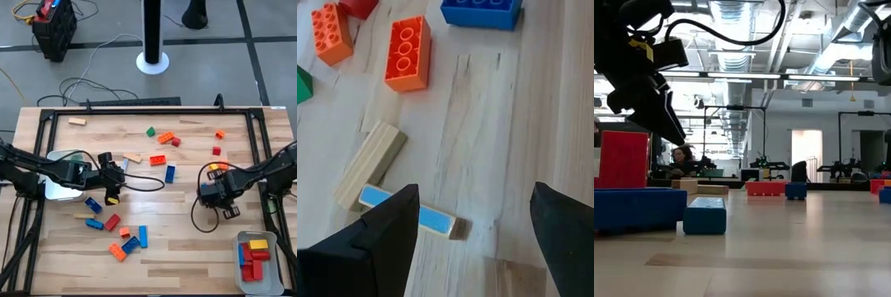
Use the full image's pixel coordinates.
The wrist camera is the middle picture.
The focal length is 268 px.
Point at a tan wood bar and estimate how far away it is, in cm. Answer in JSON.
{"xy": [368, 165], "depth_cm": 21.3}
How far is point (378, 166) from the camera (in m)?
0.213
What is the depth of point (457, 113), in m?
0.221
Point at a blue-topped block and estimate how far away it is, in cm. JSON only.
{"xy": [429, 218], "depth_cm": 17.3}
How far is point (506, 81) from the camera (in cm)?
21.6
